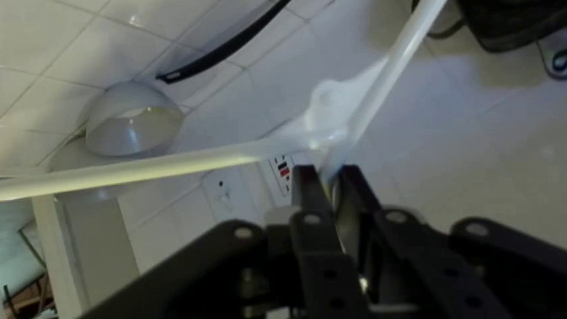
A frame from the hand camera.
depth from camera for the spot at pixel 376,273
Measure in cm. 13.3
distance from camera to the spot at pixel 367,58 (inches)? 23.8
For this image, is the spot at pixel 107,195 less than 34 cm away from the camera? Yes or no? No.
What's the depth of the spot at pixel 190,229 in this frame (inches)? 28.7
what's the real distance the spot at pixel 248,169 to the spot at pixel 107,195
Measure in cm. 26.1
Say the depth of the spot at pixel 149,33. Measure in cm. 54.2
